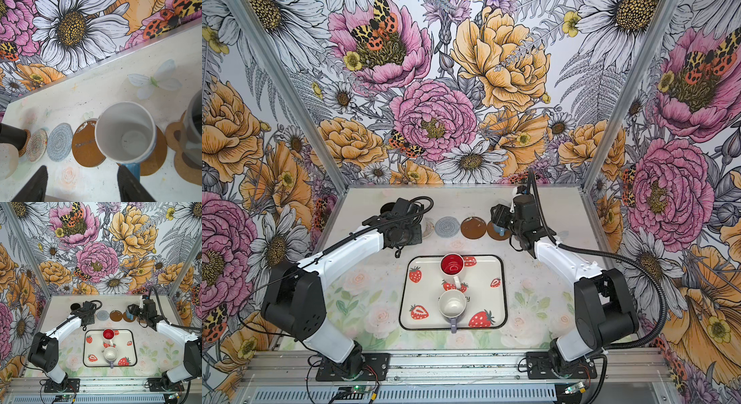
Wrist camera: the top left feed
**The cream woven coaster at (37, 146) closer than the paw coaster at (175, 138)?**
No.

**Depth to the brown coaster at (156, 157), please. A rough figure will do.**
22 centimeters.

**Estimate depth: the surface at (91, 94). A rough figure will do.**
37 centimeters.

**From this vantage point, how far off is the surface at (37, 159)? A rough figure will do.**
34 centimeters.

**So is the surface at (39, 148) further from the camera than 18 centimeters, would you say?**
Yes.

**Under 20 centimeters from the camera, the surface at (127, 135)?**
No.

